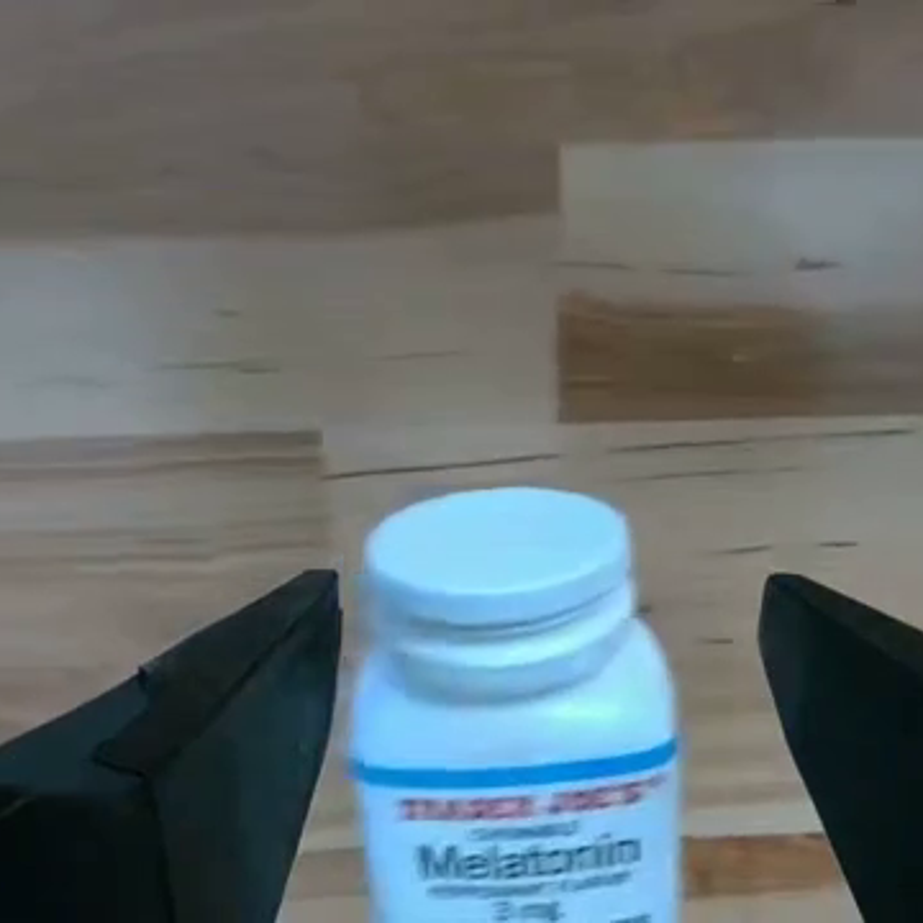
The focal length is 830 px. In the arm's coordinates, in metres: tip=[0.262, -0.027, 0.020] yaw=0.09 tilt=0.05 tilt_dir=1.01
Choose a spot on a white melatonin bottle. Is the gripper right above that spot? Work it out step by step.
White melatonin bottle: pixel (508, 706)
Where the gripper would land: (564, 591)
Error right in the image ≈ -0.008 m
Error up in the image ≈ -0.017 m
Image right, in the arm's axes = (cos(yaw), sin(yaw)) = (cos(0.09), sin(0.09)) = (0.996, 0.090)
Image up, in the arm's axes = (-sin(yaw), cos(yaw)) = (-0.090, 0.996)
Move = error right · image right + error up · image up = -0.008 · (0.996, 0.090) + (-0.017) · (-0.090, 0.996) = (-0.006, -0.018) m
Goal = tip + move = (0.262, -0.027) + (-0.006, -0.018) = (0.256, -0.045) m
Distance to move = √((-0.006)² + (-0.018)²) = 0.019 m
Lined up (within 0.02 m)? 0.019 < 0.02, so yes
